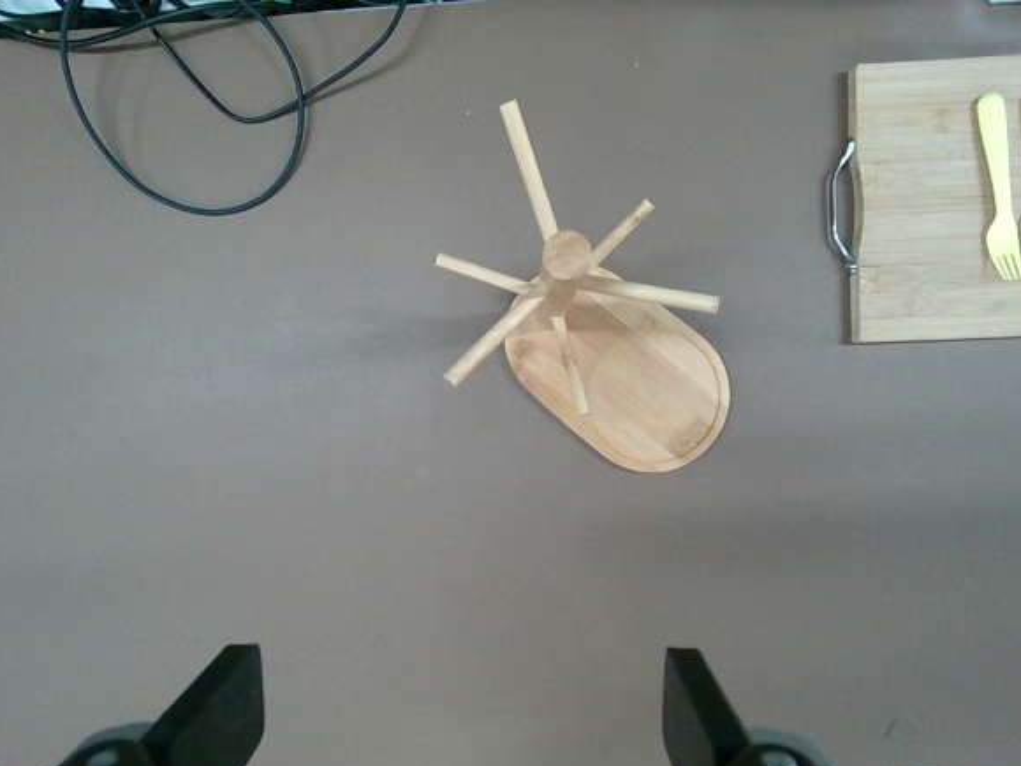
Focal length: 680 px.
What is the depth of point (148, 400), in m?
0.64
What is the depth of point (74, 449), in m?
0.64
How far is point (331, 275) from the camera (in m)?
0.63
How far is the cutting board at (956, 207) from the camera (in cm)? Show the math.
Physical size ≈ 23.6 cm
Endpoints: (955, 59), (958, 336)
Apparent size = √((958 − 955)² + (336 − 59)²) = 277 px
Distance from the camera = focal length × physical size ÷ apparent size = 680 × 23.6 ÷ 277 = 57.9 cm
